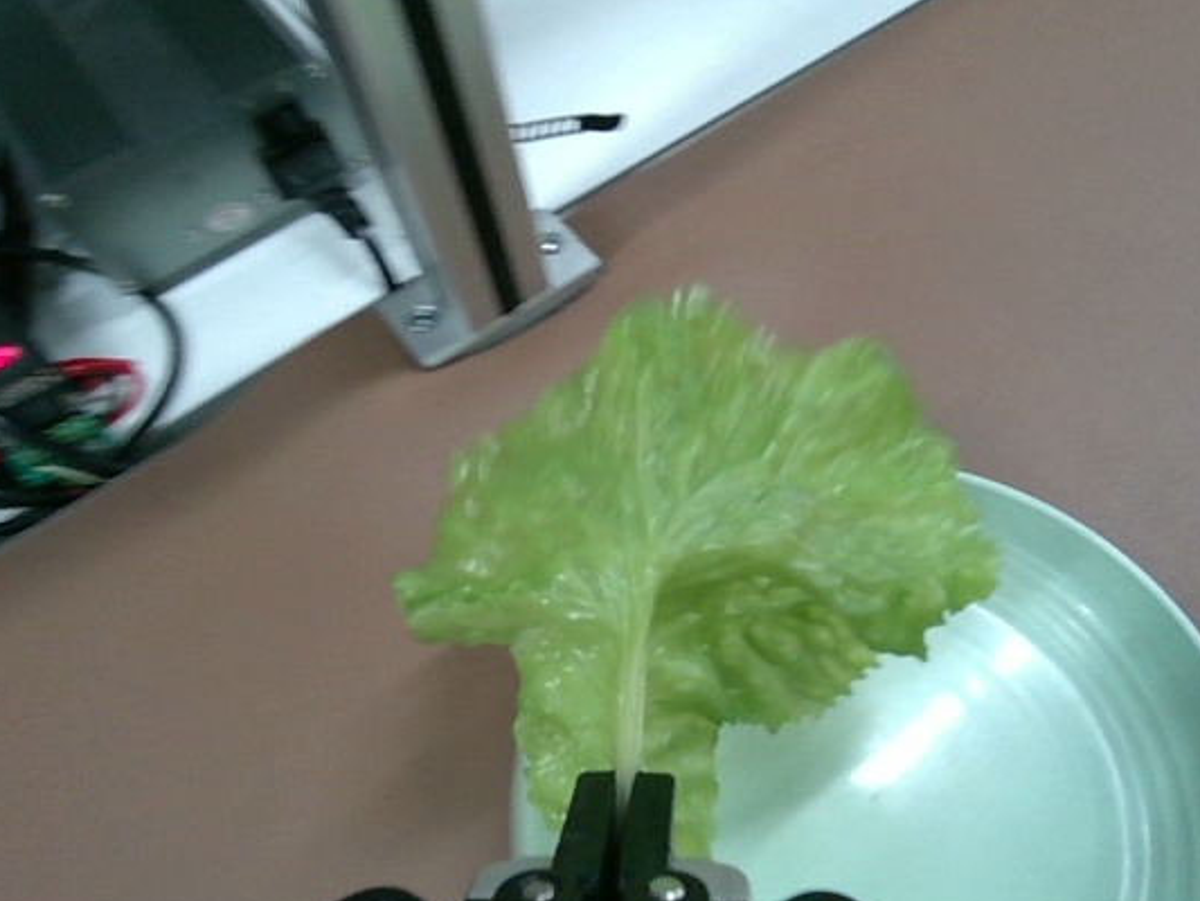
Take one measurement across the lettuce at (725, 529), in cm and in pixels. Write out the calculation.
Actual size ~ 11.0 cm
Endpoints: (519, 712), (900, 375)
Size in the image = sqrt((900 - 519)**2 + (712 - 375)**2) = 509 px
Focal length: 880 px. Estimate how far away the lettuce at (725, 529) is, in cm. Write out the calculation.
Depth = focal length * actual size / size in the image = 880 * 11.0 / 509 = 19.0 cm
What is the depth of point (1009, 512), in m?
0.267
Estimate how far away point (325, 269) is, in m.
0.358
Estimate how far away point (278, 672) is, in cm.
28.2
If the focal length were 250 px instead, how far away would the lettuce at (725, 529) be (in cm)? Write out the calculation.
Depth = focal length * actual size / size in the image = 250 * 11.0 / 509 = 5.4 cm
